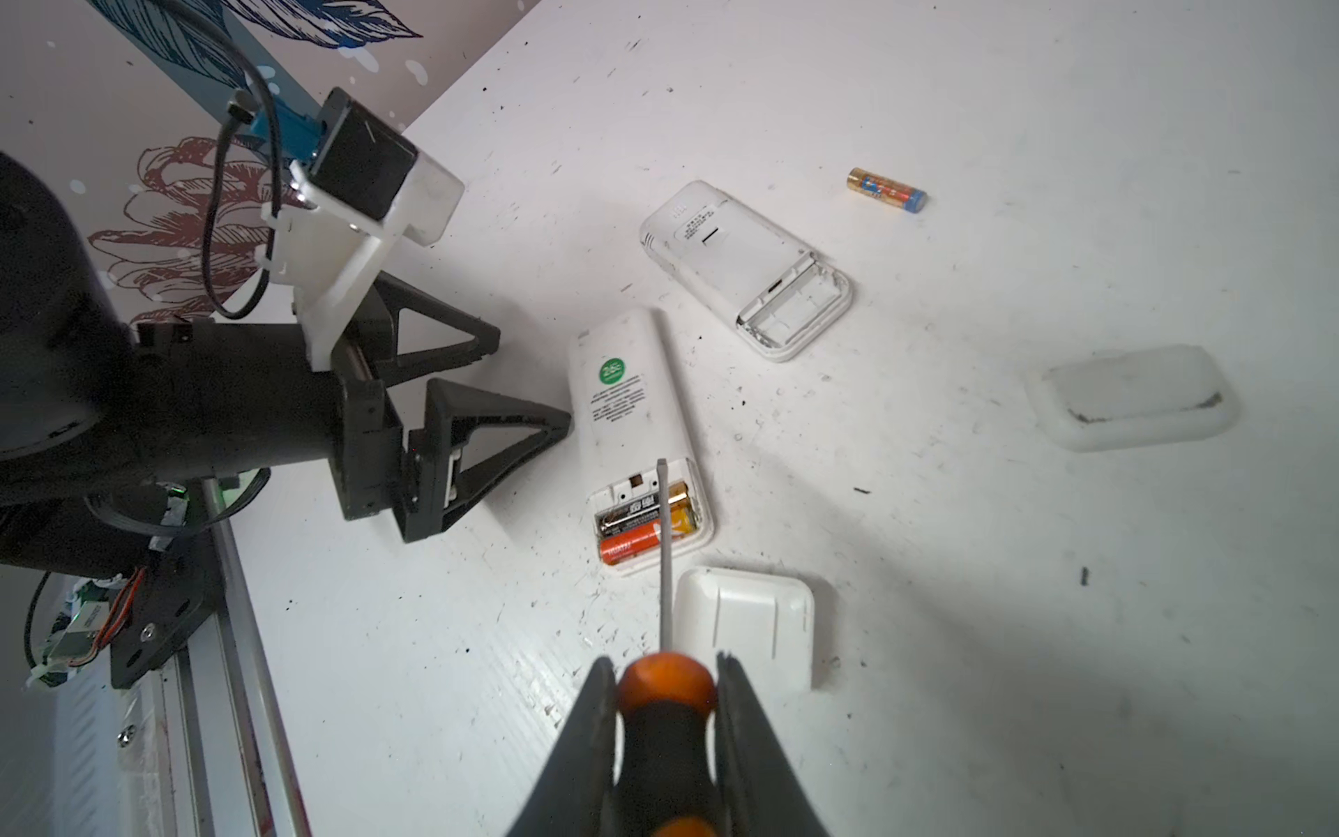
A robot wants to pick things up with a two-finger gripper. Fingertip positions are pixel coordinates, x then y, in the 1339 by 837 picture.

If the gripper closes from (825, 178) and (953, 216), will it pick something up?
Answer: Yes

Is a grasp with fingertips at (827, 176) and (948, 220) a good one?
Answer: Yes

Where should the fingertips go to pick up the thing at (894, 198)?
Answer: [[866, 217], [901, 175]]

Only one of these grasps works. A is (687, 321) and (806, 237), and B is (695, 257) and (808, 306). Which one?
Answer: A

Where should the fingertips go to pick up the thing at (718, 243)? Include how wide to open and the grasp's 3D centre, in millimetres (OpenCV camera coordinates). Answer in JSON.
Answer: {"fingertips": [[681, 314], [785, 223]], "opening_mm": 77, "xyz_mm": [37, -75, 264]}

